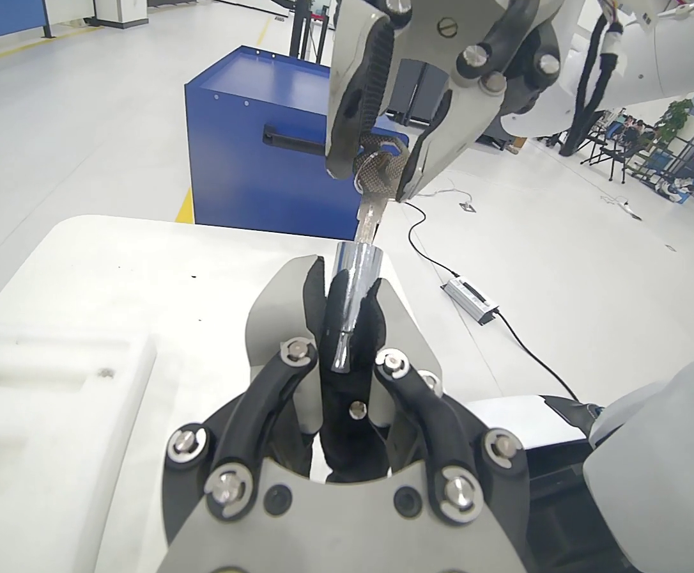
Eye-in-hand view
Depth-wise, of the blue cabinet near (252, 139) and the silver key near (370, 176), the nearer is the silver key.
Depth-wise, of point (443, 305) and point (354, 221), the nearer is point (354, 221).
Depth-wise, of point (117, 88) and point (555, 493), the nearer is point (555, 493).
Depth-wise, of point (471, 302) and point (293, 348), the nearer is point (293, 348).
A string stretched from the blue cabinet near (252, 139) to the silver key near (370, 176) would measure 52.0 centimeters.
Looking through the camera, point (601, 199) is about 387.6 centimeters away.
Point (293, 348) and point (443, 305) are 156.2 centimeters apart.
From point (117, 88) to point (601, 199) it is 557.8 centimeters.
